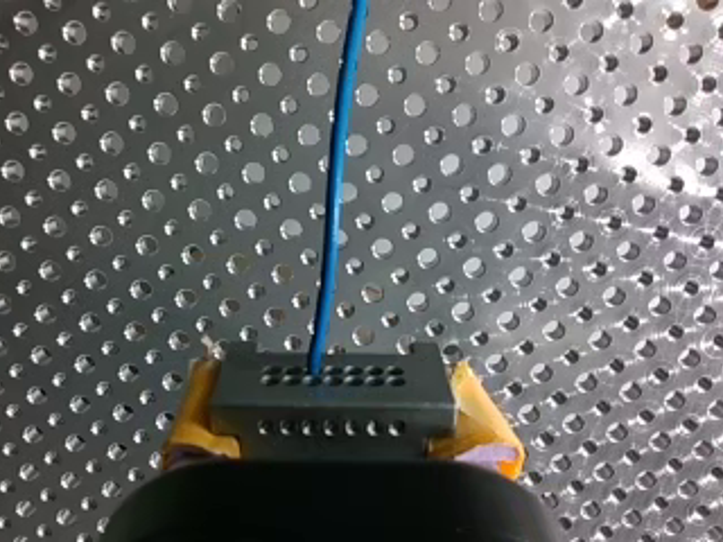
pixel column 229, row 186 camera range: 11.3 inches
viewer distance to pixel column 294, row 387: 4.6 inches
viewer distance to pixel column 640, row 470: 12.4 inches
Euclidean distance pixel column 294, row 387 to pixel column 604, row 64: 8.7 inches
pixel column 597, row 37 depth (from camera): 10.8 inches
pixel column 604, row 64 distance from lens: 11.1 inches
